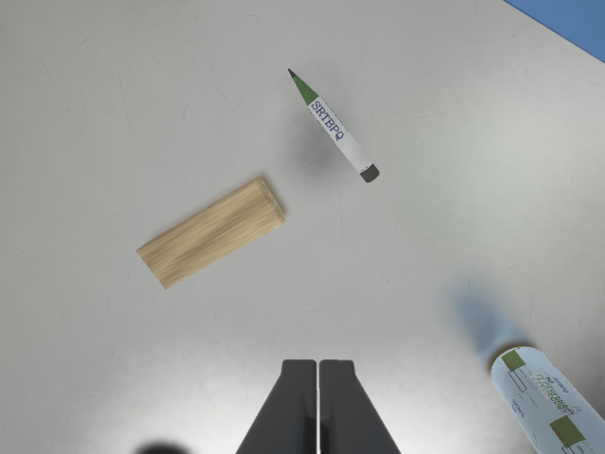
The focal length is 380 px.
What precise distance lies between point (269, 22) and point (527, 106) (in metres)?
0.204

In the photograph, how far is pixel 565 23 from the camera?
1064mm

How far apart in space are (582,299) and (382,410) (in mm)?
212

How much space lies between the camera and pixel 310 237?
1.079 ft

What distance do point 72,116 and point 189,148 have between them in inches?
3.77

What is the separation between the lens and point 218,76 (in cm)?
29.1

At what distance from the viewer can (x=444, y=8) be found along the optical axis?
10.69 inches

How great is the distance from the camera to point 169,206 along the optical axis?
325 millimetres

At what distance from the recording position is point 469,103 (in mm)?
290

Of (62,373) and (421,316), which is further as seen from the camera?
(62,373)

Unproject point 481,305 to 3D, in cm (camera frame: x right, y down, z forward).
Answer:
(16.2, 7.1, 34.3)

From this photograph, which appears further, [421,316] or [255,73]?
[421,316]

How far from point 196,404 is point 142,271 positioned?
0.500ft

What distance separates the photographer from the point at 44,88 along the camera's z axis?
0.979 ft

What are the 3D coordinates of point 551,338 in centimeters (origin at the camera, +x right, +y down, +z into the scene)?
(23.0, 10.3, 35.1)

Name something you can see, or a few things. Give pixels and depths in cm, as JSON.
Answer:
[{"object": "marker", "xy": [337, 130], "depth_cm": 28.7}, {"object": "can", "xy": [547, 404], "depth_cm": 28.9}, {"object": "block", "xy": [213, 233], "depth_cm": 30.8}]

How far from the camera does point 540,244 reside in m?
0.323

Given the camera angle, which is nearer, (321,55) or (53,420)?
(321,55)
